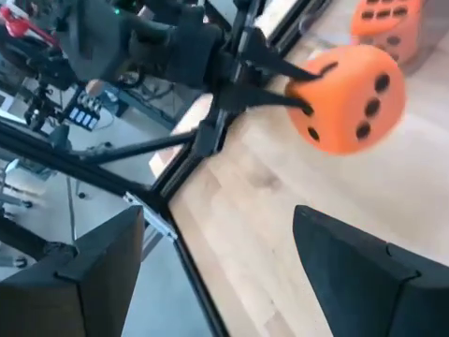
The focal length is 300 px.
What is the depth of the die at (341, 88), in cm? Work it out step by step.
Actual size ≈ 10.3 cm
Edges: (321, 53), (373, 144)
Size in the image = √((373 - 321)² + (144 - 53)²) = 105 px
Depth = focal length · actual size / size in the image = 300 · 10.3 / 105 = 29.4 cm
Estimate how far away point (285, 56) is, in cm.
65.1
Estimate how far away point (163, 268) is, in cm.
65.3
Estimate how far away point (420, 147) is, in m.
0.392
